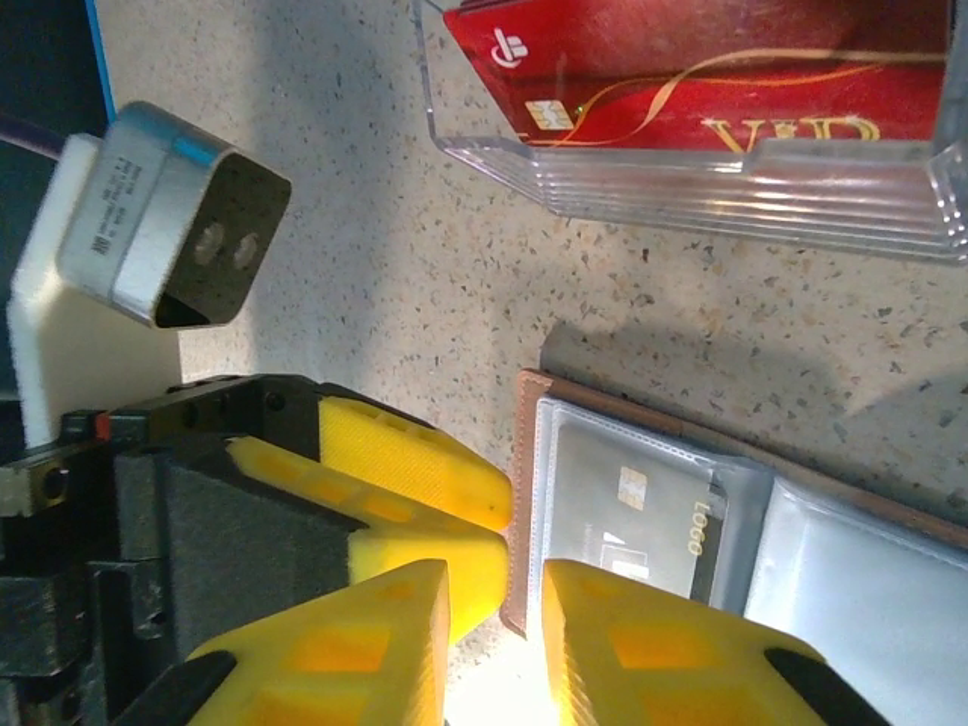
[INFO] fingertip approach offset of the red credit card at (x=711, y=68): 43 mm
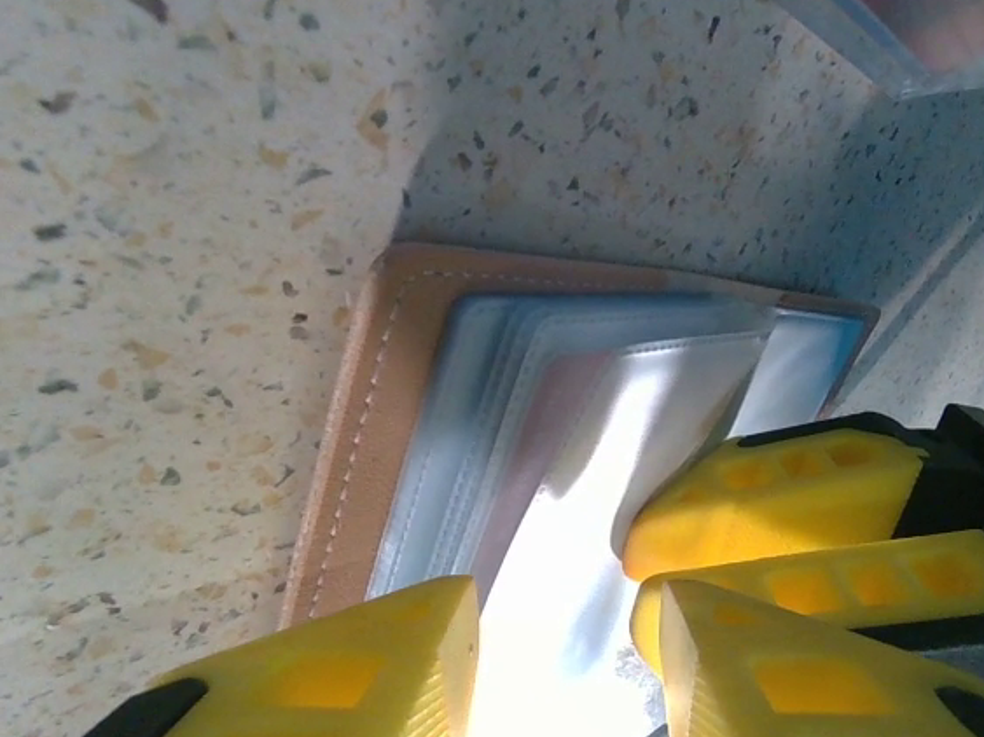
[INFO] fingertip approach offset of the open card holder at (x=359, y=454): 11 mm
